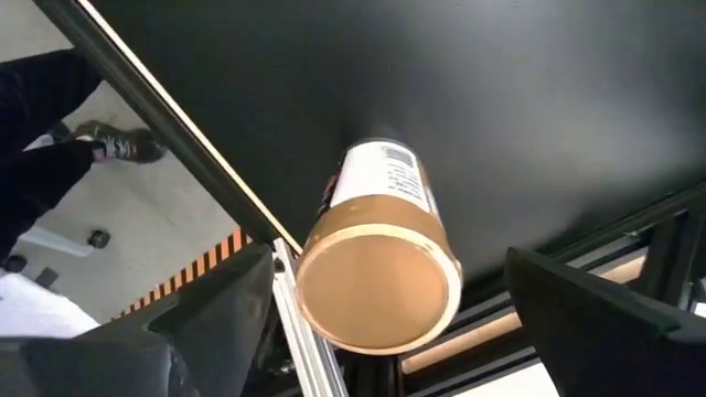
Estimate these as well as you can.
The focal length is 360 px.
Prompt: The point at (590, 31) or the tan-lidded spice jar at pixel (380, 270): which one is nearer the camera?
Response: the tan-lidded spice jar at pixel (380, 270)

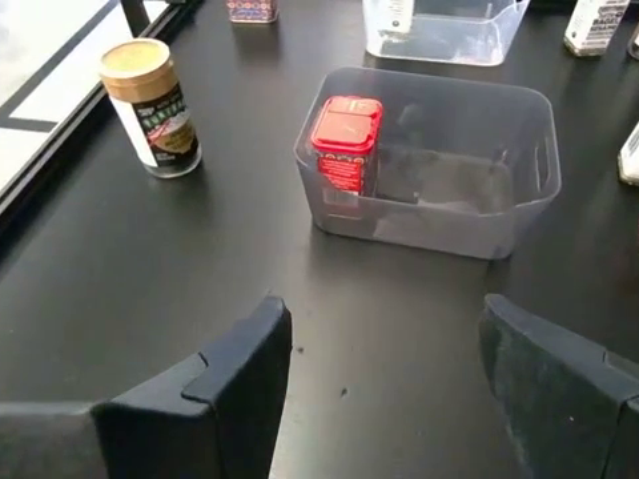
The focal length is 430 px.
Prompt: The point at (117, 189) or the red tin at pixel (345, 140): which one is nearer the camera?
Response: the red tin at pixel (345, 140)

